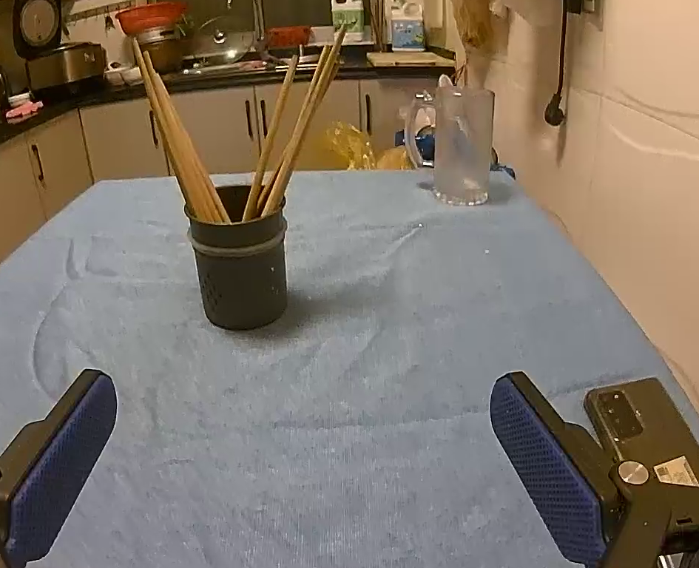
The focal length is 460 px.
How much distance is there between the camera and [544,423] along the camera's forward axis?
0.288ft

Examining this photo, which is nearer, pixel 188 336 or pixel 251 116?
pixel 188 336

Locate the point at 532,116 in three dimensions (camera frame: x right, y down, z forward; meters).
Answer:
(0.392, -0.338, 0.851)

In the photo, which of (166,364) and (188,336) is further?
(188,336)

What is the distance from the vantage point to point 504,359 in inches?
13.29

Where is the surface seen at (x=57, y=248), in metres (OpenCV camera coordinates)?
(-0.365, -0.038, 0.486)

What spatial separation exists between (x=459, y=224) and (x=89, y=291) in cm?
42.9

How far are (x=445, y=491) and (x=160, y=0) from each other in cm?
230.4

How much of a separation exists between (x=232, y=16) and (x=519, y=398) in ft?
7.202

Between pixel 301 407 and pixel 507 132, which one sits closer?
pixel 301 407

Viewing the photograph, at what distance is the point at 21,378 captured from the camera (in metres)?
0.299

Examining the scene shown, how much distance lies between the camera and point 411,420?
29.1cm

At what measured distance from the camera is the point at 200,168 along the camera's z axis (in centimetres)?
35.3

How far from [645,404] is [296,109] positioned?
1447 mm

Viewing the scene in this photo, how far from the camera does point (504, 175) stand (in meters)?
0.688

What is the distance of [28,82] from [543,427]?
208.6 centimetres

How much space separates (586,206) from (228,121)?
4.095ft

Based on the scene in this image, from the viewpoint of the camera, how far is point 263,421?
0.289 meters

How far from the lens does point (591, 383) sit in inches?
12.11

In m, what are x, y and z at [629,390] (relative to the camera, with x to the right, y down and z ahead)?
(0.207, 0.082, 0.283)

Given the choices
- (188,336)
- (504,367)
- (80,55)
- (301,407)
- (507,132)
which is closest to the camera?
(301,407)

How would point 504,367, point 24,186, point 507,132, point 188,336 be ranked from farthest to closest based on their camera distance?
point 24,186
point 507,132
point 188,336
point 504,367

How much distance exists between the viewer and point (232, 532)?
0.217 meters
